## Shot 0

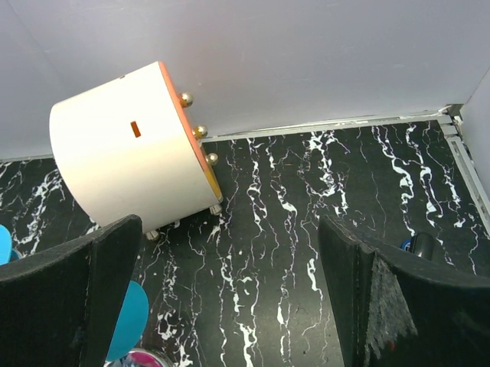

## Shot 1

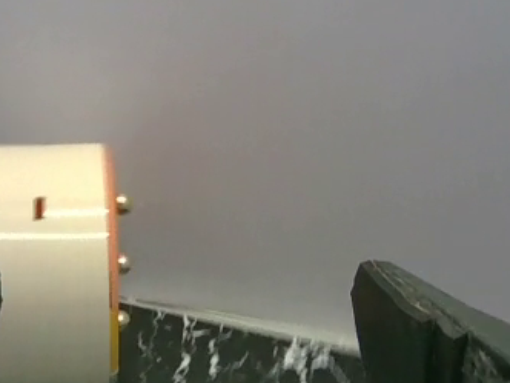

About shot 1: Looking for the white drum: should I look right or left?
left
